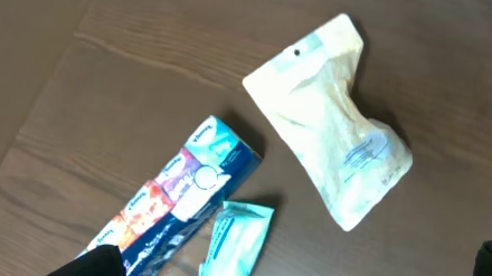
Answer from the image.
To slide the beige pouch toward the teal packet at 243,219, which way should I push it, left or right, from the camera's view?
left

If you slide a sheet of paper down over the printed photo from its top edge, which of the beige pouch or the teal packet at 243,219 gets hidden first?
the beige pouch

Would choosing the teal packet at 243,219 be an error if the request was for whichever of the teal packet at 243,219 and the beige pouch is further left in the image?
no

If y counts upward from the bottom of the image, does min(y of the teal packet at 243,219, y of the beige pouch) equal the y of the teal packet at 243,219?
yes

